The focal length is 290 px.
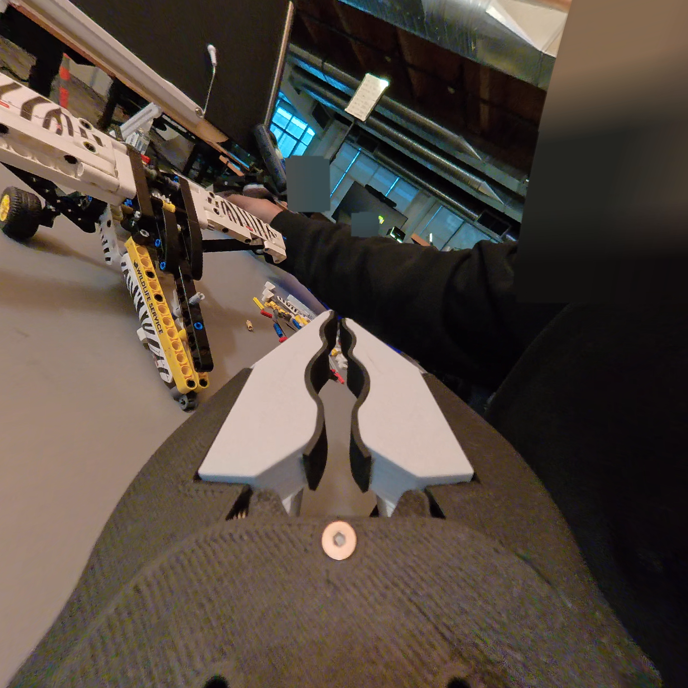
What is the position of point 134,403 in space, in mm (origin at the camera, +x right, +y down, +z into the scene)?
(-113, 32, 156)

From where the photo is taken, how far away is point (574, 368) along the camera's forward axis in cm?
19.6

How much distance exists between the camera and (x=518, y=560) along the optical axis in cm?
4.8

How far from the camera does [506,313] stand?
30.9cm

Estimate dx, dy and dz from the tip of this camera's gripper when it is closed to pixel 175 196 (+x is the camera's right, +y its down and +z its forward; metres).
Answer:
(-0.122, -0.092, 0.056)

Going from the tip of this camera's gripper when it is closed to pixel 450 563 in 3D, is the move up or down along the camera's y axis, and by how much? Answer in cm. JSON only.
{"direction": "down", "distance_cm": 5.1}

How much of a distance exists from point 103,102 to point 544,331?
6.198 metres

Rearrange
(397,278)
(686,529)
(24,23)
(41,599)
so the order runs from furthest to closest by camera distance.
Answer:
1. (24,23)
2. (397,278)
3. (686,529)
4. (41,599)

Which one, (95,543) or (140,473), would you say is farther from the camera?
(95,543)

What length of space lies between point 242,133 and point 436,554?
59.9cm

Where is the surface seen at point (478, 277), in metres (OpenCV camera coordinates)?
(0.154, -0.077, 0.331)

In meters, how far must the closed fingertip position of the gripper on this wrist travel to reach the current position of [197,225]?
0.124

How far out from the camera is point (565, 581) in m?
0.049

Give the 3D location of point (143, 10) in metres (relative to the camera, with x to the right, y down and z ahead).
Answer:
(-0.226, -0.376, 0.326)

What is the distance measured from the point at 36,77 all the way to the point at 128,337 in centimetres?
203.7

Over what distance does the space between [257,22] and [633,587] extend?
0.737m

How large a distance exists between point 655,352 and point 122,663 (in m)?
0.233

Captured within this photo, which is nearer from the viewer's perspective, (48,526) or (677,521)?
(48,526)

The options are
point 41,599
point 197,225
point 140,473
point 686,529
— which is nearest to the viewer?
point 140,473

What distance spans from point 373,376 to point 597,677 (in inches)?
2.71

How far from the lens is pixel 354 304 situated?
41.2 cm

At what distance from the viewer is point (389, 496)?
0.074 metres

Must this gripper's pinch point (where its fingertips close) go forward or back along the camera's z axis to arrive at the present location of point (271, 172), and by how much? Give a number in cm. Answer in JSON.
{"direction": "forward", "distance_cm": 33.1}

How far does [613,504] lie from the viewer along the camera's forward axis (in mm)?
152

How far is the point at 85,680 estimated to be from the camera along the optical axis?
0.037 metres

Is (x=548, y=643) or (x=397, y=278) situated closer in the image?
(x=548, y=643)

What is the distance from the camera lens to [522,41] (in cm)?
206.3
